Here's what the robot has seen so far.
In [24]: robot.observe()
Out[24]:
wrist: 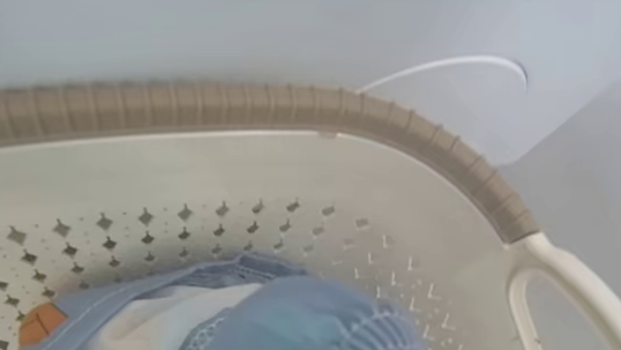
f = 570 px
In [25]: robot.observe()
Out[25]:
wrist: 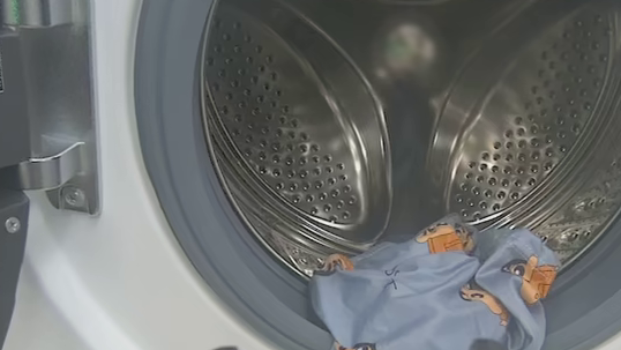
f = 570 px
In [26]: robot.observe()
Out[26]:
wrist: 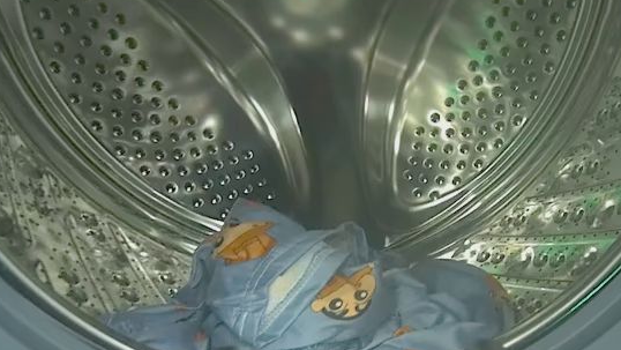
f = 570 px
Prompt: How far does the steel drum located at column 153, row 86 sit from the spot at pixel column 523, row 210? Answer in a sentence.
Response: A string stretched from the spot at pixel column 523, row 210 to the steel drum located at column 153, row 86 would measure 34 centimetres.

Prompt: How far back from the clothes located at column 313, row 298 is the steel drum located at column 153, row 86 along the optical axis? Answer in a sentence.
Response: The extra depth of the steel drum located at column 153, row 86 over the clothes located at column 313, row 298 is 17 centimetres.

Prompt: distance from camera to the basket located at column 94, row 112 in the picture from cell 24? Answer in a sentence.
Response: From the lens, the basket located at column 94, row 112 in the picture from cell 24 is about 16 centimetres away.

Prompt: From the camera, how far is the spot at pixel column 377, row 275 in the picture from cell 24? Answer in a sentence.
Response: The distance from the camera to the spot at pixel column 377, row 275 in the picture from cell 24 is 23 centimetres.

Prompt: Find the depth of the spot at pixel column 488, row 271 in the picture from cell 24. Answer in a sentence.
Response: The spot at pixel column 488, row 271 in the picture from cell 24 sits 19 centimetres from the camera.

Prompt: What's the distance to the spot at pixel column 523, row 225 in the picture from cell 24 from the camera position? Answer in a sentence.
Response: The image puts the spot at pixel column 523, row 225 in the picture from cell 24 at a depth of 18 centimetres.

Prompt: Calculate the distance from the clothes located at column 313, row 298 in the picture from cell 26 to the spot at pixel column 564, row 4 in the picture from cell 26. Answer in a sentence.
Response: The clothes located at column 313, row 298 in the picture from cell 26 and the spot at pixel column 564, row 4 in the picture from cell 26 sit about 34 centimetres from each other.

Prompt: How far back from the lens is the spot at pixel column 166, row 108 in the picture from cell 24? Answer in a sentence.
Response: The spot at pixel column 166, row 108 in the picture from cell 24 is at a depth of 17 centimetres.

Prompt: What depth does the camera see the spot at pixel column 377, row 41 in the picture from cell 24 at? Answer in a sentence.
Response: As far as I can tell, the spot at pixel column 377, row 41 in the picture from cell 24 is 18 centimetres from the camera.

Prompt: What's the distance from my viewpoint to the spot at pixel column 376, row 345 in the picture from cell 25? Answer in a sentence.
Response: The image puts the spot at pixel column 376, row 345 in the picture from cell 25 at a depth of 32 centimetres.

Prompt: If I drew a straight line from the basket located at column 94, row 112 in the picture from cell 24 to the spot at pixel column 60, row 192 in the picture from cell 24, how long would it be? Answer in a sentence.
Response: The spot at pixel column 60, row 192 in the picture from cell 24 lies at a distance from the basket located at column 94, row 112 in the picture from cell 24 of about 3 centimetres.

